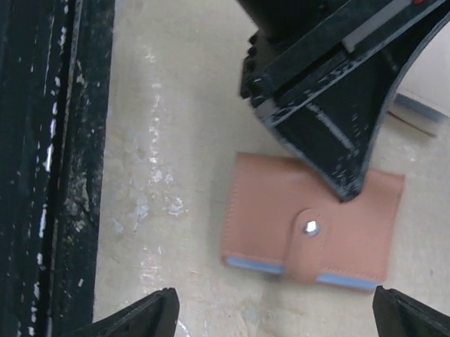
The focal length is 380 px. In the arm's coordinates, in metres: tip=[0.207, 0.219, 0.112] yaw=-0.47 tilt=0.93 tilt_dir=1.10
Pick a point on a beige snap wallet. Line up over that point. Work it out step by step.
Beige snap wallet: pixel (300, 236)
Where the gripper would land: (274, 297)
Gap right in the picture ≈ 0.015 m
Gap up in the picture ≈ 0.037 m
Picture right, in the arm's axes = (cos(yaw), sin(yaw)) = (cos(-0.47), sin(-0.47)) = (0.892, -0.453)
Picture up, in the arm's axes = (-sin(yaw), cos(yaw)) = (0.453, 0.892)
Move = gap right × picture right + gap up × picture up = 0.015 × (0.892, -0.453) + 0.037 × (0.453, 0.892) = (0.030, 0.026) m
Goal = tip + move = (0.207, 0.219) + (0.030, 0.026) = (0.237, 0.245) m
Length of the move = √(0.030² + 0.026²) = 0.040 m
Lined up before the move (within 0.02 m)? 0.040 ≥ 0.02, so no
